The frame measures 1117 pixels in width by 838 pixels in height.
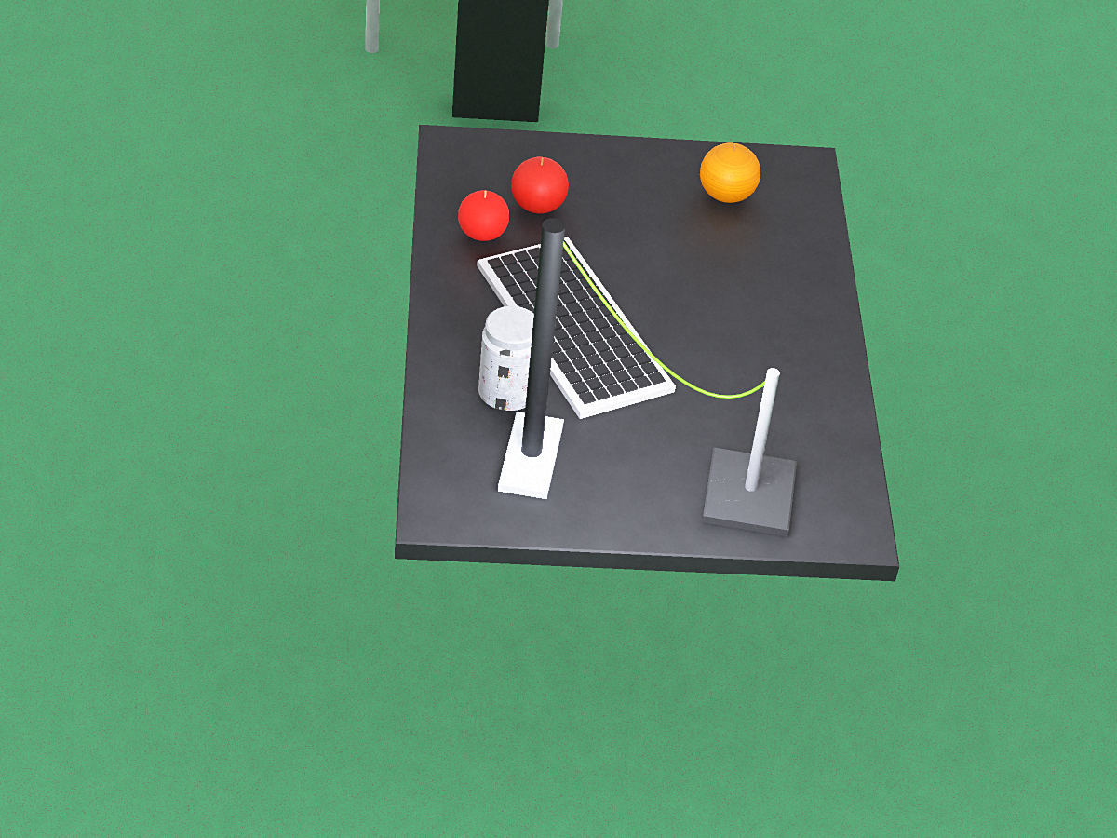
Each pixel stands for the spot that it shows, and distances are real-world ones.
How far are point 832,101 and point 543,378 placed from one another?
2309 mm

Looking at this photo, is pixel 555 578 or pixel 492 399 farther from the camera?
pixel 555 578

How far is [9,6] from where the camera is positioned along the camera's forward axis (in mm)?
4754

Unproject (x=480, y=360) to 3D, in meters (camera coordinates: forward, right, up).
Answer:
(2.733, -0.093, 0.070)

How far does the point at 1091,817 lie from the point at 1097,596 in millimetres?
459

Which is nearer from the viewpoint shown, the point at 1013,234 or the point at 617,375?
the point at 617,375

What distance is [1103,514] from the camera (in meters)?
3.94

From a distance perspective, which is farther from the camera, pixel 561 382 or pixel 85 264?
pixel 85 264

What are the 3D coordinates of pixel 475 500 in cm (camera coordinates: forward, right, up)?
(264.6, -9.7, -9.4)

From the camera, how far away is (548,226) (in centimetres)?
244.7

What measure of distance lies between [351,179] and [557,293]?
1994 millimetres

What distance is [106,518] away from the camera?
3.76 m

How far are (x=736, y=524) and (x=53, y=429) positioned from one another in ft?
5.41

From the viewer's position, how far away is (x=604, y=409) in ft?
9.06

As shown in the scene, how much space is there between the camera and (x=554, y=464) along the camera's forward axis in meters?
2.69

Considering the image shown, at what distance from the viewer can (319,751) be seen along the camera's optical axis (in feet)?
11.33

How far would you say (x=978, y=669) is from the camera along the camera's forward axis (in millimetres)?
3669

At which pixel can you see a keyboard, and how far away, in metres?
(582,334), 2.838 metres
